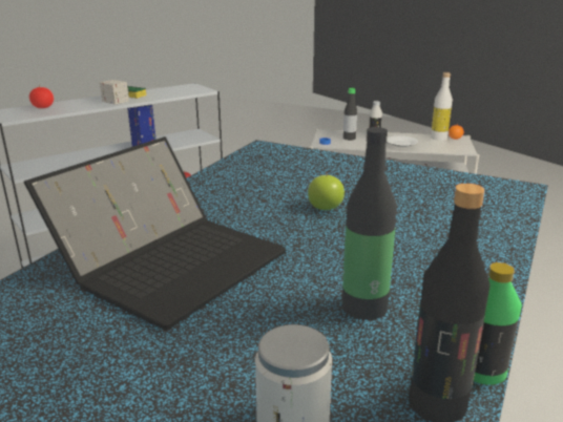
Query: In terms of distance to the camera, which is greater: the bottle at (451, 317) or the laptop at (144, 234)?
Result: Probably the laptop.
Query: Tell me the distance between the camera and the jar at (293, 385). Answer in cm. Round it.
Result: Depth: 63cm.
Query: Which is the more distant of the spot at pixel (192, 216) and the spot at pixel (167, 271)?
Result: The spot at pixel (192, 216).
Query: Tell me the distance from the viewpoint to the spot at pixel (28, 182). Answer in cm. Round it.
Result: About 99cm from the camera.
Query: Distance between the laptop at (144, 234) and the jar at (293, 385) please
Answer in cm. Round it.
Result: Around 57cm, point to point.
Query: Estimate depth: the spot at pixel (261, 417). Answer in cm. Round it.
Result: Somewhere near 68cm.
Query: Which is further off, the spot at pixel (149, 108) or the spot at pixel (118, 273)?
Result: That's the spot at pixel (149, 108).
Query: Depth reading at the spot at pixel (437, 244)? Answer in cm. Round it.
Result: Approximately 115cm.
